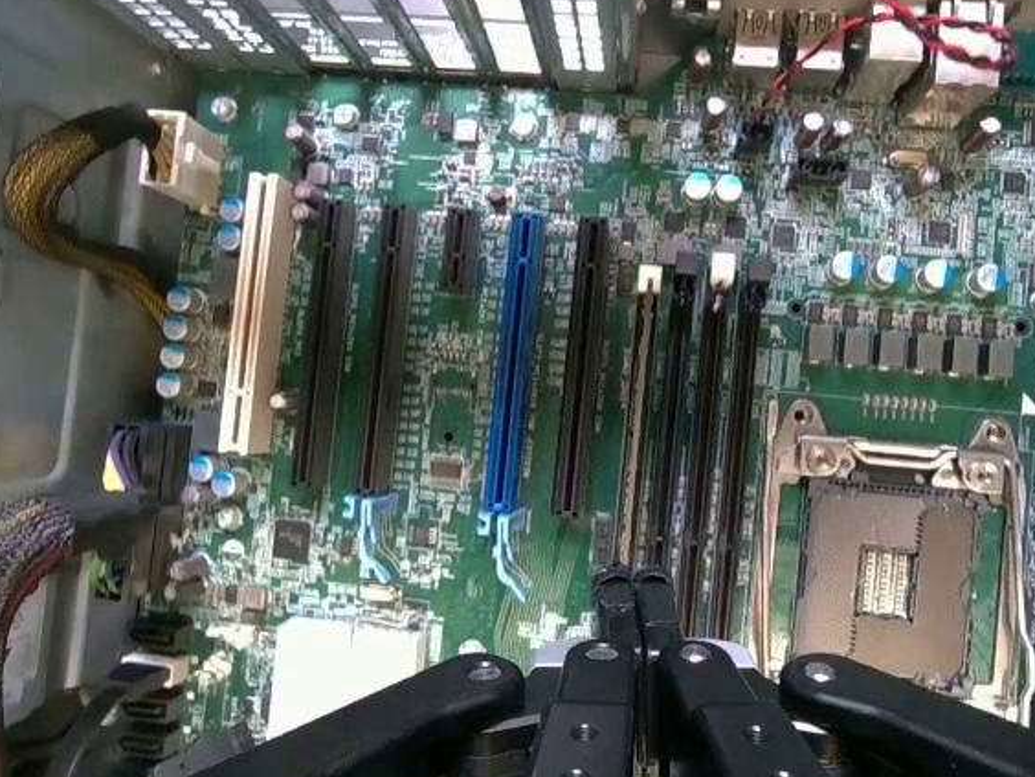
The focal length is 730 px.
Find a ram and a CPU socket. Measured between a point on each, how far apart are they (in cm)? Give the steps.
Ram: at (645, 412), depth: about 21.7 cm
CPU socket: at (890, 575), depth: about 21.1 cm
Gap in the image plane: about 8.6 cm
Depth gap = 21.7 - 21.1 = 0.6 cm
Distance = sqrt(gap in the image plane^2 + depth gap^2) = sqrt(8.6^2 + 0.6^2) = 8.6 cm
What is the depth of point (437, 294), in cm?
22.8
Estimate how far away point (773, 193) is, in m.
0.22
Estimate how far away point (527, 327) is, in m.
0.21
